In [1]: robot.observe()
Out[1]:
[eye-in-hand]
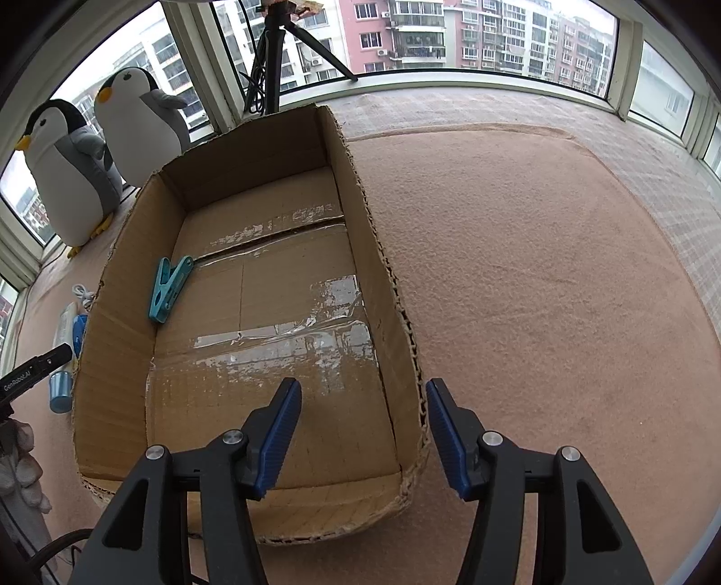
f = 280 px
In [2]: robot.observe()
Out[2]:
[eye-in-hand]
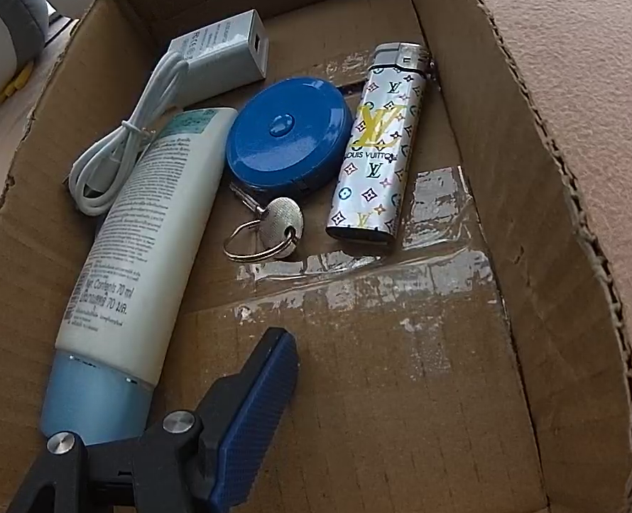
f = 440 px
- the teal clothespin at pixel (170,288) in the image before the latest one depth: 196 mm.
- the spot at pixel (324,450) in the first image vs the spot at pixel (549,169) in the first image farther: The spot at pixel (549,169) in the first image.
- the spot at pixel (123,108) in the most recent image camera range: 217 mm.
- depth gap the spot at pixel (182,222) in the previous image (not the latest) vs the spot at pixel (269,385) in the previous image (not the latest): 79 mm.
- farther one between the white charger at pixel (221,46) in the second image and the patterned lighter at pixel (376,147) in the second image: The white charger.
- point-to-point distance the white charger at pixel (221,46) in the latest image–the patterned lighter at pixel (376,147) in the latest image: 99 mm.
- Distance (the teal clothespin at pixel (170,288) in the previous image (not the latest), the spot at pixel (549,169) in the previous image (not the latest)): 432 mm.
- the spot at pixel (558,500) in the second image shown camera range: 91 mm.
